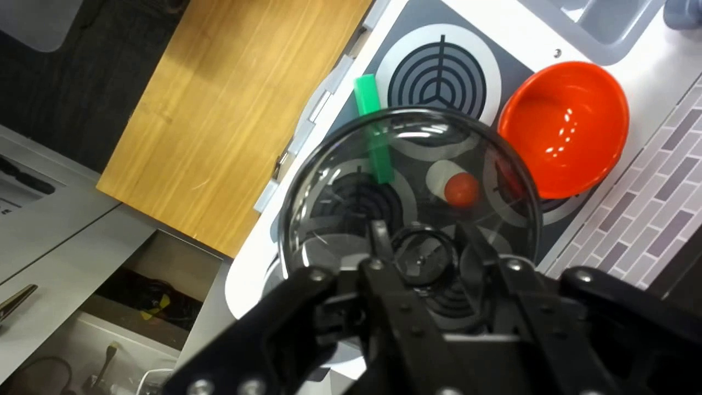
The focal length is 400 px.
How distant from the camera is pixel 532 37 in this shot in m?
0.35

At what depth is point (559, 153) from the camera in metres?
0.35

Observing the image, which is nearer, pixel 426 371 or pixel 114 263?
pixel 426 371

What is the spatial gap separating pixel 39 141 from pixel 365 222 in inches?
49.90

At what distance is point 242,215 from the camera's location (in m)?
0.92

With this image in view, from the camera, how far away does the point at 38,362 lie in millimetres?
724

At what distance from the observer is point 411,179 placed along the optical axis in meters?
0.20

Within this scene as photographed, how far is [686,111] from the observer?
0.38 m

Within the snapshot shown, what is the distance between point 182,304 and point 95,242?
0.953 feet

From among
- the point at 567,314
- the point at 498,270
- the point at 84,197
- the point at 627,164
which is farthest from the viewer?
the point at 84,197

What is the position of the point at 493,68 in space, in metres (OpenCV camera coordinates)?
(0.126, -0.116, 0.356)

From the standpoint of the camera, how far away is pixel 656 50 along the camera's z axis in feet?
1.25

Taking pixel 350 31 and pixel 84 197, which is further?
pixel 84 197

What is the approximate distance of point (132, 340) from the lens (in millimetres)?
734

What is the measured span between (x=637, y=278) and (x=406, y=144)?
28.8 cm

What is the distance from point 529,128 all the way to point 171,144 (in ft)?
2.36

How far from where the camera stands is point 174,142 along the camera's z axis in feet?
2.75

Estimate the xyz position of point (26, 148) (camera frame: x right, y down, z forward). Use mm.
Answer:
(-862, -135, 1069)

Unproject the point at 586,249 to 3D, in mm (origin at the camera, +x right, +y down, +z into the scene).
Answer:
(237, 51, 406)

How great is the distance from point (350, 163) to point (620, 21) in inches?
13.00

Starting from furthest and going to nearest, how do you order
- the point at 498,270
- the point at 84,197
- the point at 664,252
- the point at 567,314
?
the point at 84,197 > the point at 664,252 > the point at 498,270 > the point at 567,314

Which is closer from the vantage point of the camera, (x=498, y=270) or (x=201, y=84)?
(x=498, y=270)

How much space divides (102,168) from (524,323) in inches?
51.36
